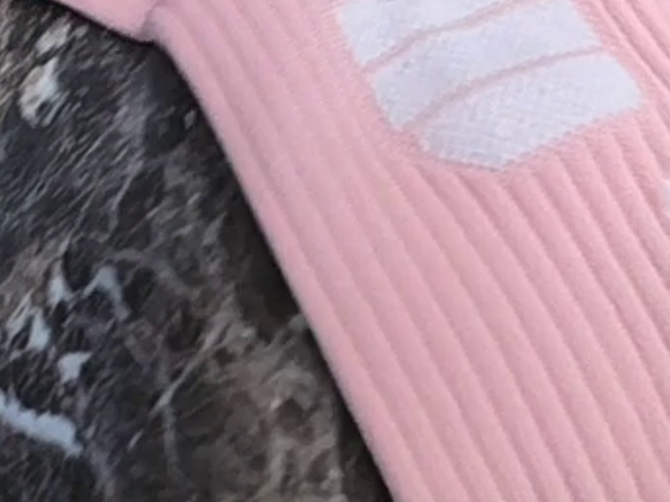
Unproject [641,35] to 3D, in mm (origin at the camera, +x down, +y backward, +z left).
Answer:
(-40, -107, -54)

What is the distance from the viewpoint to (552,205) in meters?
0.102

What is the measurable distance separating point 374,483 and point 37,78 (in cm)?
11.4

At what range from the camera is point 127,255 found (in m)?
0.124

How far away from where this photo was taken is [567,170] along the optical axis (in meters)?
0.103

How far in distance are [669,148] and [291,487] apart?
8.5cm

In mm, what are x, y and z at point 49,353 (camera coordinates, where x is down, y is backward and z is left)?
(19, -123, 56)

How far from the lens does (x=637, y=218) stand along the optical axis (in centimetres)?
9.8

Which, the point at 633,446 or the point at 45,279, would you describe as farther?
the point at 45,279

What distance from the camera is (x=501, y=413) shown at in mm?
96

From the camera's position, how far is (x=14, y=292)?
128mm

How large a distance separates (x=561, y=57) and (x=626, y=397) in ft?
0.188

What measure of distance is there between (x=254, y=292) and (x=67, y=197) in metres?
0.047

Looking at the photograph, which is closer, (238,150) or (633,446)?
(633,446)

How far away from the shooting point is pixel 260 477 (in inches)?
4.24

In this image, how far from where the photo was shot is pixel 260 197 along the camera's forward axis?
113 mm

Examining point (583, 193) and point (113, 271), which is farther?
point (113, 271)

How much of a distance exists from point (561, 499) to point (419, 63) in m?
0.075

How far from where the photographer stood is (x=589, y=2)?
0.360 ft

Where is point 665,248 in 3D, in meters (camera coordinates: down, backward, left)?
(-0.001, -0.096, -0.052)
